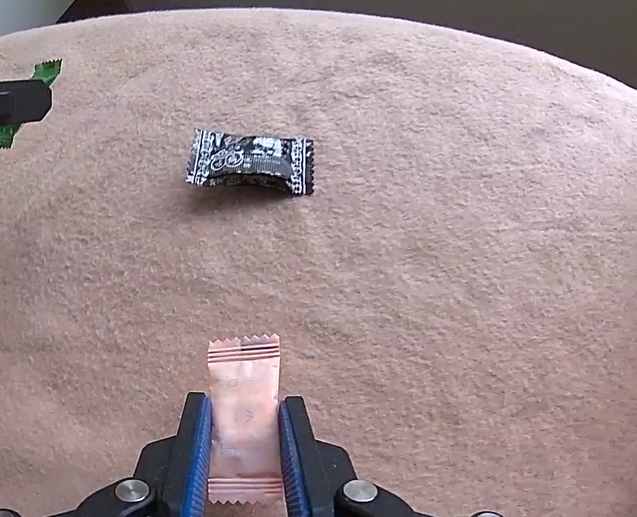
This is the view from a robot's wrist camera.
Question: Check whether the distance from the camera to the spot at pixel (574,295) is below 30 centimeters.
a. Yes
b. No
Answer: a

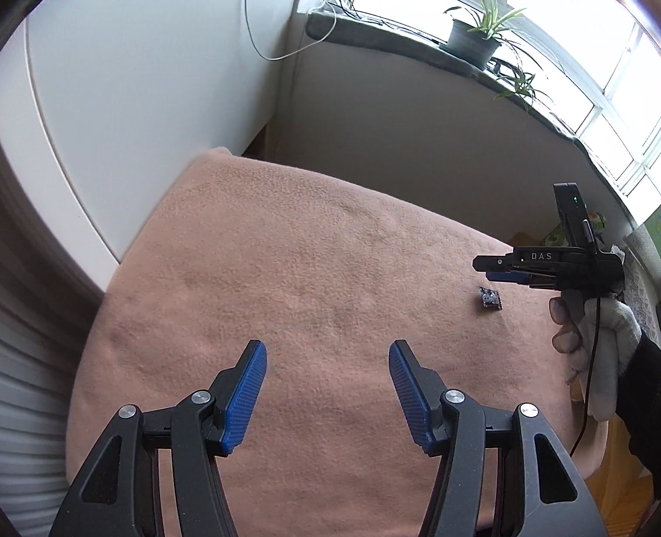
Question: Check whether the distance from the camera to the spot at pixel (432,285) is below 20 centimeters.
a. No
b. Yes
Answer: a

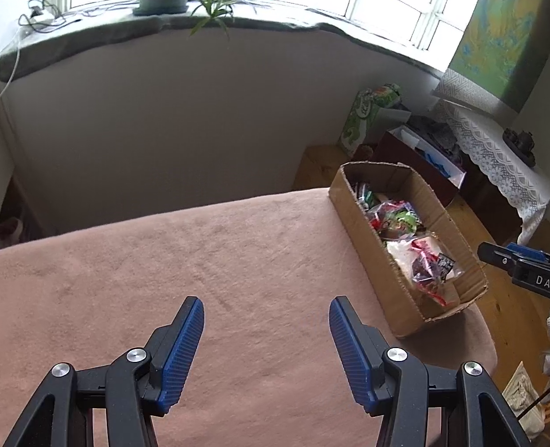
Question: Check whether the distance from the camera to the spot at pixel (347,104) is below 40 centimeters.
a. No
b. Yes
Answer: a

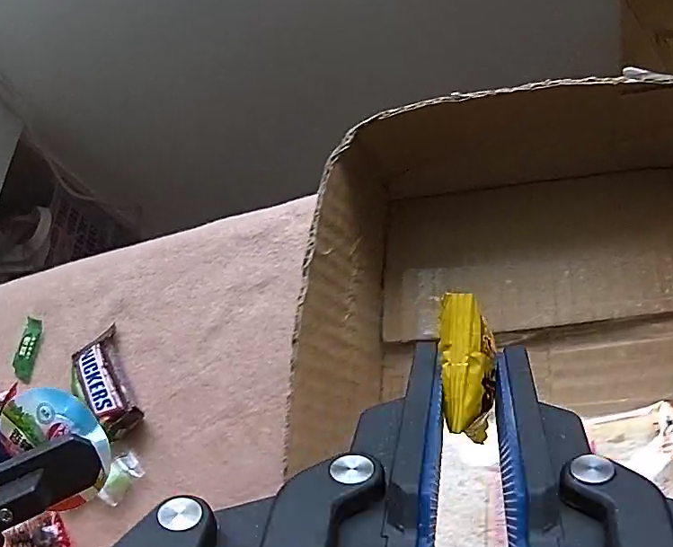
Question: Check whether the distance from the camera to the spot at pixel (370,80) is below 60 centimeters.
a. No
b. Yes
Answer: a

